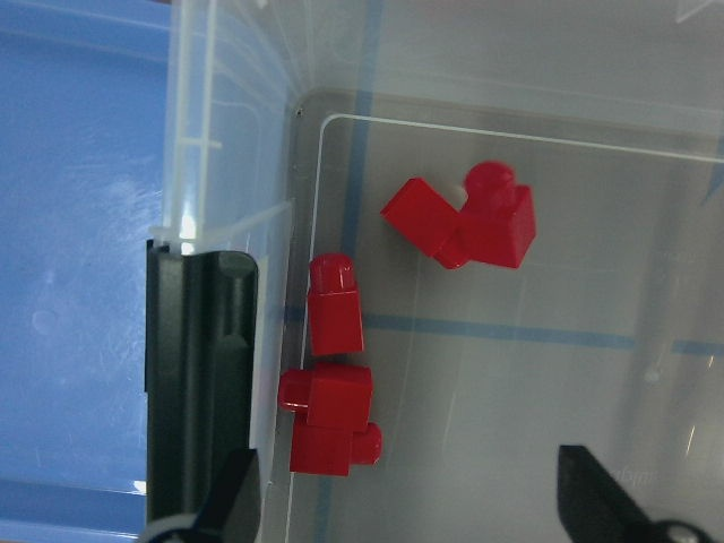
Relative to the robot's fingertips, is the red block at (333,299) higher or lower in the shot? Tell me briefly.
In the shot, the red block at (333,299) appears higher than the robot's fingertips.
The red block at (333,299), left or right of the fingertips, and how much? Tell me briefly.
For the red block at (333,299): 3.2 cm to the left.
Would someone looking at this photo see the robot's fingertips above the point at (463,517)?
Yes.
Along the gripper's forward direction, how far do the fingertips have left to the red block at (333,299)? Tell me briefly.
Estimated 15.3 cm.
